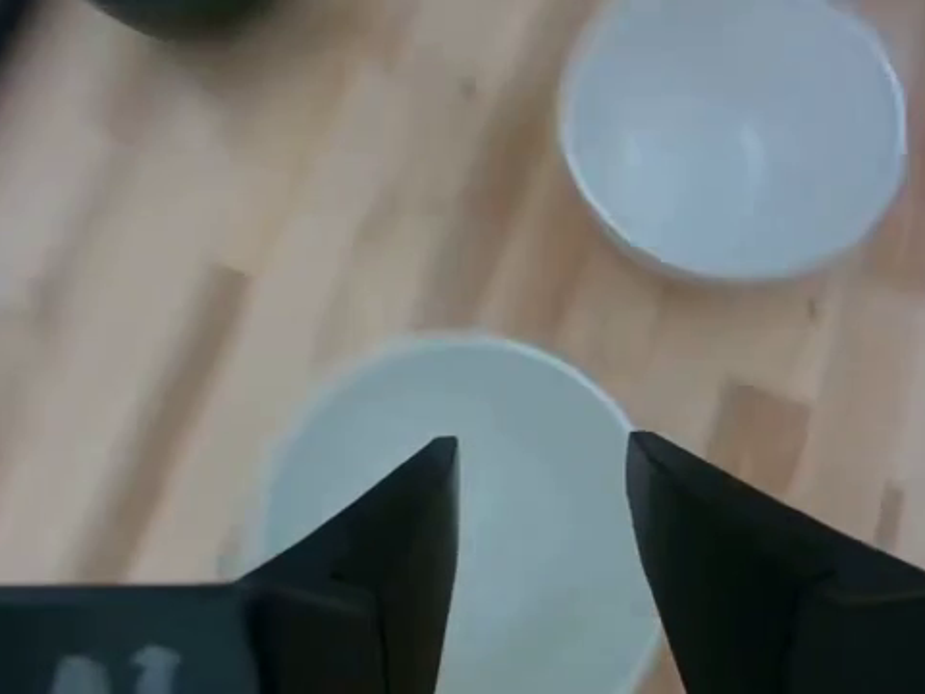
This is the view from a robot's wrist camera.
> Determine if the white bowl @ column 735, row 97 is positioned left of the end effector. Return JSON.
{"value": false}
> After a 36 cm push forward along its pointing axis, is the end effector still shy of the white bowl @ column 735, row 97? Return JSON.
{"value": false}
